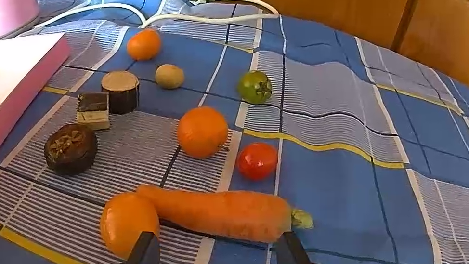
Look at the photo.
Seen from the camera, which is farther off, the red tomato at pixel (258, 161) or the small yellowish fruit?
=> the small yellowish fruit
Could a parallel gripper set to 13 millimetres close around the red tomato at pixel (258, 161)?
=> no
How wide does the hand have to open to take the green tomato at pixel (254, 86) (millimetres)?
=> 34 millimetres
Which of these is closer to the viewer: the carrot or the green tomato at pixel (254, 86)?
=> the carrot
